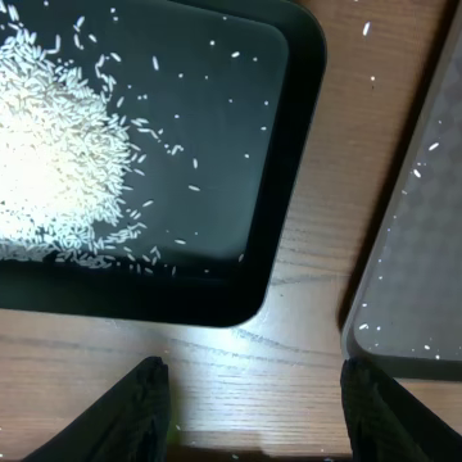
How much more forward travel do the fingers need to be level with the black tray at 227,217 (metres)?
0.178 metres
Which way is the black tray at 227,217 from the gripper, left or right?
Left
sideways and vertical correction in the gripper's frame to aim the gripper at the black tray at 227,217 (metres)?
Left 0.015 metres, down 0.040 metres
